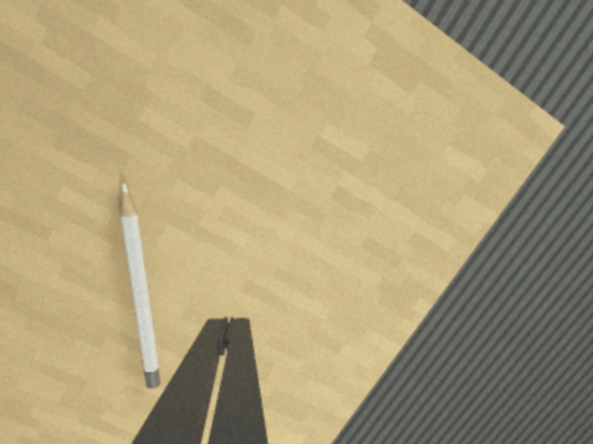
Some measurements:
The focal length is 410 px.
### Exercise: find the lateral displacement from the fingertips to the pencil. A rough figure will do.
left by 8 cm

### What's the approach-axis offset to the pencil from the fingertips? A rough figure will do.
10 cm

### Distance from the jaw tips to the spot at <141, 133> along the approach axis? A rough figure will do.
13 cm

